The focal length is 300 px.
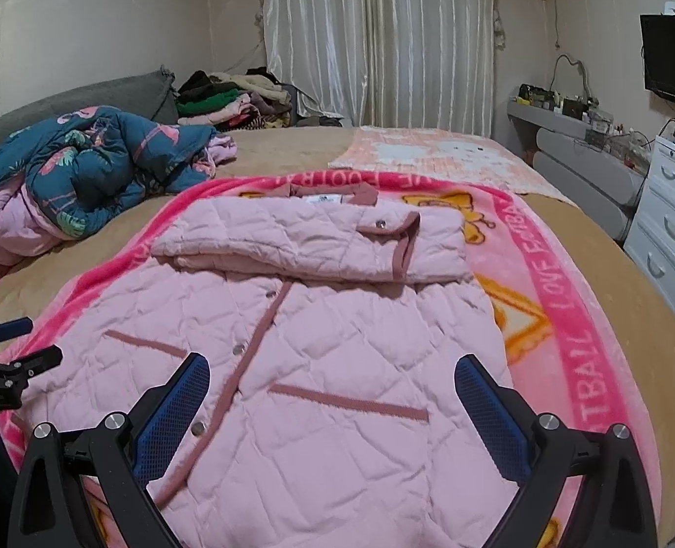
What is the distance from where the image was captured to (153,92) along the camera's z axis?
5.065 feet

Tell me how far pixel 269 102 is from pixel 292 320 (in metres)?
2.356

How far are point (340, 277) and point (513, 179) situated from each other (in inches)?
30.41

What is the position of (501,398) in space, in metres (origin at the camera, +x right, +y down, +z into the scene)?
(0.051, 0.039, 0.078)

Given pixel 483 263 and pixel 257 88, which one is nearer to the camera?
pixel 483 263

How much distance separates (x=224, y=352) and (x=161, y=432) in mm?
237

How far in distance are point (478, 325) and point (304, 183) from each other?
0.574 m

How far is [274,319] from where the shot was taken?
33.7 centimetres

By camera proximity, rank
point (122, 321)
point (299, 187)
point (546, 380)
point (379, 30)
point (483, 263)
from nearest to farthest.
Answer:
1. point (546, 380)
2. point (122, 321)
3. point (483, 263)
4. point (299, 187)
5. point (379, 30)

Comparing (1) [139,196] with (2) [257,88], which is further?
(2) [257,88]

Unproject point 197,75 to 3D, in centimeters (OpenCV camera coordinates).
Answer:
(-110.4, -157.1, 181.2)

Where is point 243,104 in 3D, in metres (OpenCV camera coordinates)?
(-0.687, -1.243, 1.883)

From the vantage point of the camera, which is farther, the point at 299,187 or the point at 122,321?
the point at 299,187

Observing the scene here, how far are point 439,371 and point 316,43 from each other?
9.536 feet

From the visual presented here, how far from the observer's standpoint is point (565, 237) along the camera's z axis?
0.520 meters

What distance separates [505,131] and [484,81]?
539 millimetres

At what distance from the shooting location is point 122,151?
2.388 feet

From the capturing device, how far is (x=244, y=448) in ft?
0.659

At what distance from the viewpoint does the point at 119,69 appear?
1.324 metres

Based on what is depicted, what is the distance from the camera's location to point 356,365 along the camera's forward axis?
27.7 cm

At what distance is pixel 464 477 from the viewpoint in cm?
17.3

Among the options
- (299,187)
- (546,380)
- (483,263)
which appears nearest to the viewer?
(546,380)

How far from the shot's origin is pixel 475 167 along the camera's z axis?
3.010ft
